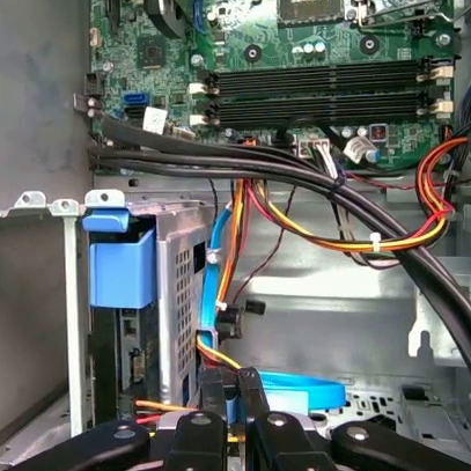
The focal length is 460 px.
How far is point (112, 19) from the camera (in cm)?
32.1
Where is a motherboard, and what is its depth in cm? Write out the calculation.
Location: (270, 34)
Edges: (92, 46), (454, 46)
Apparent size = 454 - 92 = 362 px
Real size ≈ 24.2 cm
Distance from the camera = focal length × real size / apparent size = 460 × 24.2 / 362 = 30.8 cm
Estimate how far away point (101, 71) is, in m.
0.334
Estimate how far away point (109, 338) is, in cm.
19.1
